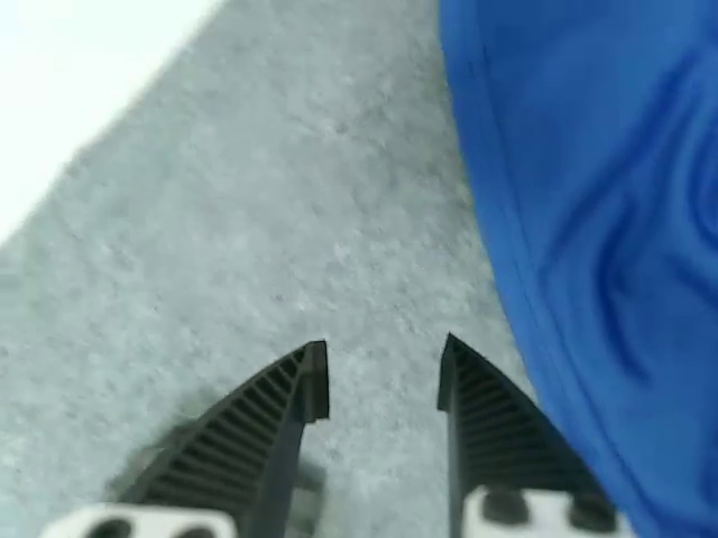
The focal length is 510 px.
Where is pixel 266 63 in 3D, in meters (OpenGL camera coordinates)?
(-0.047, 0.108, -0.266)

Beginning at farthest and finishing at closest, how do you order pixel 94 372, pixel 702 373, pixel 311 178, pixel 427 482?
pixel 94 372 > pixel 311 178 > pixel 427 482 > pixel 702 373

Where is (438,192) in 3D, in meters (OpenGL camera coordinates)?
(0.037, 0.035, -0.232)

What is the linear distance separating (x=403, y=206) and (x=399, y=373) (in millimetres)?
78

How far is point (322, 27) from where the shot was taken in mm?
255

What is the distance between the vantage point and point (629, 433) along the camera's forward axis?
0.202m

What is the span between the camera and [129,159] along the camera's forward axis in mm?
296

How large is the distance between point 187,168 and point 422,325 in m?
0.156

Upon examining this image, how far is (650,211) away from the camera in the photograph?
0.202m

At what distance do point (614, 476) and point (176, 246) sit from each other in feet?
0.782

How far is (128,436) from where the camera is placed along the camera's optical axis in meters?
0.291

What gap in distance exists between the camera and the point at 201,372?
0.274m

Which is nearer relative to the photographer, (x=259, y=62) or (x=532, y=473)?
(x=532, y=473)

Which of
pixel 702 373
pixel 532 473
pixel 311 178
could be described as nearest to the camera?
pixel 532 473

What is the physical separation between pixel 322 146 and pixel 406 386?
124mm

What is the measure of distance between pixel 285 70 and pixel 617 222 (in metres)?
0.175

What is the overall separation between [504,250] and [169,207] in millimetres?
183

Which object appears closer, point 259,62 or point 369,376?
point 369,376

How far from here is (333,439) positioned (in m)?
0.248

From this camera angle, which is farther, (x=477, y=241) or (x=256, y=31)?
(x=256, y=31)

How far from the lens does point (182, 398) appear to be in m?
0.278

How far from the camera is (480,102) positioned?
227 mm

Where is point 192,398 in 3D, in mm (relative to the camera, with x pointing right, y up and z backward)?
(-89, -70, -276)
